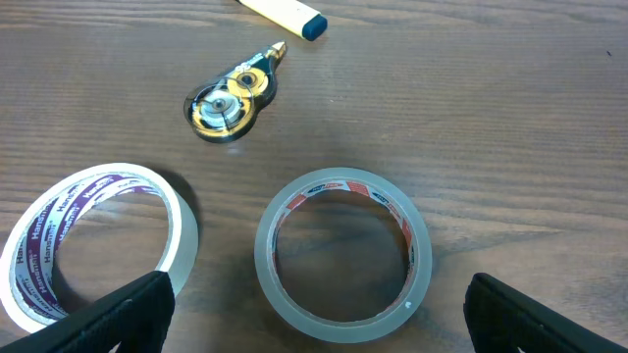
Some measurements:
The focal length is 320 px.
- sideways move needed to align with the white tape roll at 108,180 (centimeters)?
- 12.2 cm to the left.
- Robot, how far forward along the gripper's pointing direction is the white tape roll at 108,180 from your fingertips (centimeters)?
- 9.6 cm.
